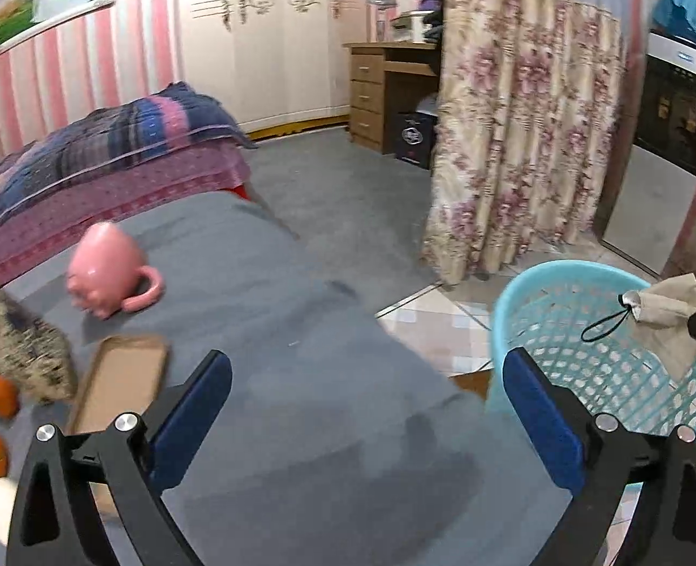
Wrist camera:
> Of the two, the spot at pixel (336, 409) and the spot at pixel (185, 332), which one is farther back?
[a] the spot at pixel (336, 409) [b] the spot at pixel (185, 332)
[b]
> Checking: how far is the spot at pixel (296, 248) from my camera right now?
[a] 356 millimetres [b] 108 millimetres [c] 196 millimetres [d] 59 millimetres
[a]
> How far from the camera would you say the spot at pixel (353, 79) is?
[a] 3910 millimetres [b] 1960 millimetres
[b]
